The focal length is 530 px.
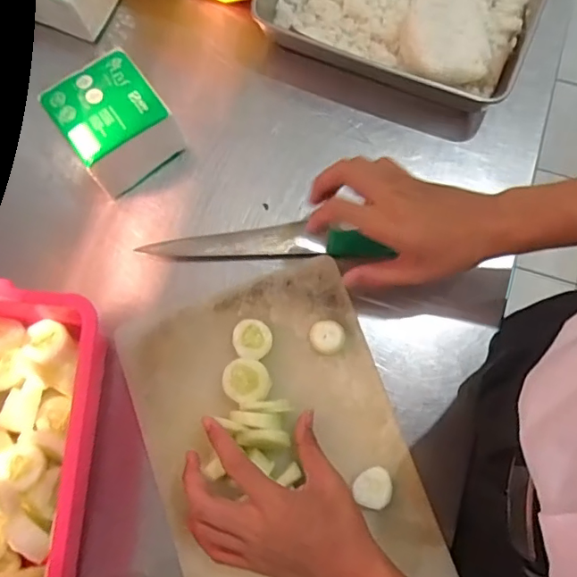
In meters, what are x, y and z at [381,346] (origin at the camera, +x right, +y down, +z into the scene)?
(0.091, 0.056, 0.515)

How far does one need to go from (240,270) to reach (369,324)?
0.457 ft

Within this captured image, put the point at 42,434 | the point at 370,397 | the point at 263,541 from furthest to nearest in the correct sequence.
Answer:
1. the point at 370,397
2. the point at 42,434
3. the point at 263,541

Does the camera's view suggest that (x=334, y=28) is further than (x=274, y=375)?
Yes

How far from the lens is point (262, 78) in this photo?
0.59 metres

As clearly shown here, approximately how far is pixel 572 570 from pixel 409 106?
46.6 centimetres

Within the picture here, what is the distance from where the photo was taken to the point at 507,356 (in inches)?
18.12

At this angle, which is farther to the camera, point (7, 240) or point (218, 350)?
point (7, 240)

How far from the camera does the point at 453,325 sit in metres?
0.52

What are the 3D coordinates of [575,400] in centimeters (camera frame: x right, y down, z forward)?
(15.8, 6.2, 29.0)

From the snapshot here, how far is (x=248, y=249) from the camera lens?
533 mm

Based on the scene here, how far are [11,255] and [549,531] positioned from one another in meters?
0.57

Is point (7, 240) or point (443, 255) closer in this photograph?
point (443, 255)

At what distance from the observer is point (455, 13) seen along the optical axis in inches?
21.22

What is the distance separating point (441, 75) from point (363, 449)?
0.38 metres

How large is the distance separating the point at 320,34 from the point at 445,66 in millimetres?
145

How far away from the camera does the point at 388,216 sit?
443 mm

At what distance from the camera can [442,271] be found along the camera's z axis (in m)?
0.44

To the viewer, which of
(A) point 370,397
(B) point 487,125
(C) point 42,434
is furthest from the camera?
(B) point 487,125

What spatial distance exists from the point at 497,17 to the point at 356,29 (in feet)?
0.49

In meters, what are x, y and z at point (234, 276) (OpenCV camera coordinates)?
(-0.054, -0.012, 0.529)

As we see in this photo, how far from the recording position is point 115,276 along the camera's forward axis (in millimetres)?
534

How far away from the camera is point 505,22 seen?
21.89 inches
